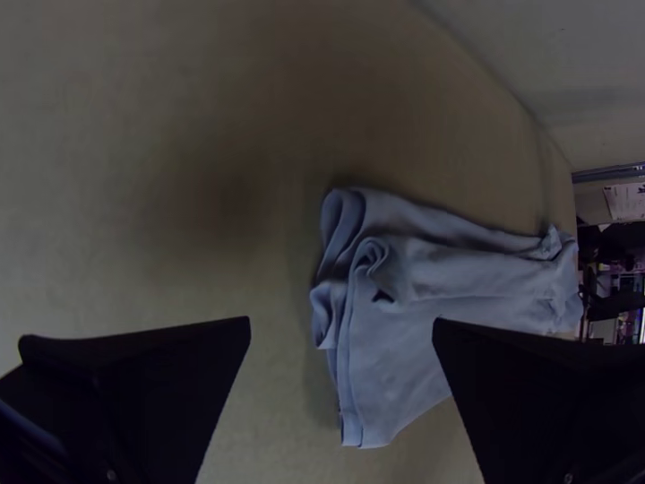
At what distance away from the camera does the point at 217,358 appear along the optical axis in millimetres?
80

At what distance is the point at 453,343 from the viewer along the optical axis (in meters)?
0.09

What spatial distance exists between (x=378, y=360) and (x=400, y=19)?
0.34m

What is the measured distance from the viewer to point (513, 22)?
279mm

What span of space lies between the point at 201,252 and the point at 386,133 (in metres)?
0.17

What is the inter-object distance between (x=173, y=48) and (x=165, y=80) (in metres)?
0.02

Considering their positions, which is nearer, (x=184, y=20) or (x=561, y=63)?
(x=184, y=20)

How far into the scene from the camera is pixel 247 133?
16.9cm

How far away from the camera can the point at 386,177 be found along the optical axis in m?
0.23

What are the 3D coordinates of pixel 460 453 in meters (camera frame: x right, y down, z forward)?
(0.168, 0.266, 0.291)

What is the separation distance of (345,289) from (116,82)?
0.18 metres

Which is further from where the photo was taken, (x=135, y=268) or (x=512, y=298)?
(x=512, y=298)

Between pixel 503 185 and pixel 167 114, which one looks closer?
pixel 167 114

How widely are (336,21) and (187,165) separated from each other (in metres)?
0.18

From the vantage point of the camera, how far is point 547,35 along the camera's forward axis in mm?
278

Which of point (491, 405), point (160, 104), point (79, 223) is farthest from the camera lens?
point (160, 104)

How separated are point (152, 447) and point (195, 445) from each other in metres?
0.02

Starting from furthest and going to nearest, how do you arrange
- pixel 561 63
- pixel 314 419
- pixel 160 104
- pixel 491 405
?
pixel 561 63, pixel 314 419, pixel 160 104, pixel 491 405

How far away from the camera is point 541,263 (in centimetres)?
38.5

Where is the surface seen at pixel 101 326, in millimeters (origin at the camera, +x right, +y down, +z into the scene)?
(-110, 41, 120)

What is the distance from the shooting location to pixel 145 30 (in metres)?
0.13

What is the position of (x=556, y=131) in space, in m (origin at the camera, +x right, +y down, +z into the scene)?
(0.551, -0.269, 0.545)

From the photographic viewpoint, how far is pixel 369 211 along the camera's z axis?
0.676 feet
